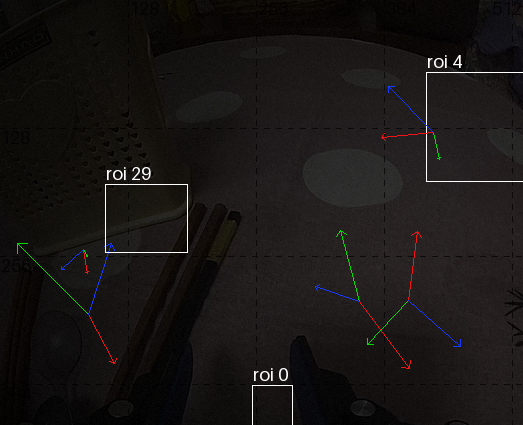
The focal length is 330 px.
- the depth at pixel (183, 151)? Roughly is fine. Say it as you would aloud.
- Twenty-eight centimetres
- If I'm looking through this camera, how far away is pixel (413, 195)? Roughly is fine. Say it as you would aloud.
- Twenty-one centimetres
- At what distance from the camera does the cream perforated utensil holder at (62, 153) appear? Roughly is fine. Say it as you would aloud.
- Seventeen centimetres
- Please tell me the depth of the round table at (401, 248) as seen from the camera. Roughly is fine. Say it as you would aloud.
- Eighteen centimetres
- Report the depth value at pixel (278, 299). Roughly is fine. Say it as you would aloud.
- Sixteen centimetres
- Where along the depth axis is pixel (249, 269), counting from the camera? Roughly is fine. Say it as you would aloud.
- Eighteen centimetres
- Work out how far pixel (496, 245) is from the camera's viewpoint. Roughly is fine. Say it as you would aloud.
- Seventeen centimetres
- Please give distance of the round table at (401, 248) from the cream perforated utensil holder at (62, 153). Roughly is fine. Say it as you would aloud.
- Twenty centimetres
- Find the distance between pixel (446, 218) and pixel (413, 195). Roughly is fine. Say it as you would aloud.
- Three centimetres
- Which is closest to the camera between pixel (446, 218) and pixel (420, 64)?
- Pixel (446, 218)
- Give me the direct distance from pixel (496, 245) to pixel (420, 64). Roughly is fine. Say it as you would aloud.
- Thirty-three centimetres
